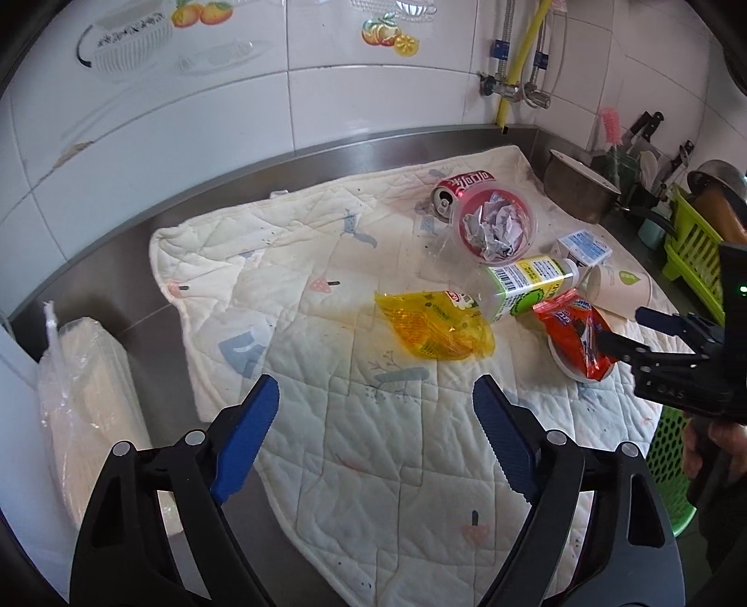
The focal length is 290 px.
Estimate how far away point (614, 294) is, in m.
0.273
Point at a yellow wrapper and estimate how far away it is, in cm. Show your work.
Position in the image: (434, 332)
Edge pixels: (391, 326), (488, 326)
Size in pixels = 488 - 391 = 97 px
Physical size ~ 8.9 cm
Depth = focal length * physical size / size in pixels = 290 * 8.9 / 97 = 26.6 cm
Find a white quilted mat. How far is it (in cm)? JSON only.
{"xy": [327, 290], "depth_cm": 31.4}
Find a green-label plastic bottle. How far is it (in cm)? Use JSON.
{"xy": [528, 285], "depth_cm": 25.8}
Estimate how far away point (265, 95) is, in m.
0.244
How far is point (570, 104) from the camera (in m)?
0.462
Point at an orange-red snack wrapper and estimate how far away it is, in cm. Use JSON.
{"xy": [574, 336], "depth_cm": 23.1}
